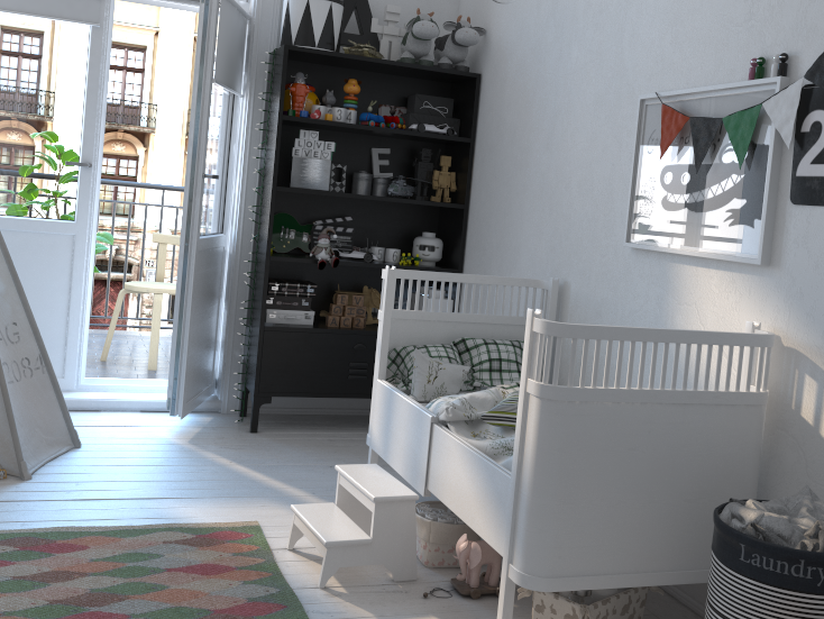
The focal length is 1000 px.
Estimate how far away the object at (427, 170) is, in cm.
472.2
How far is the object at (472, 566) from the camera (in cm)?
275.1
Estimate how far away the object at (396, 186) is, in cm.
462.8
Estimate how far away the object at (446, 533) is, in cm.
301.8
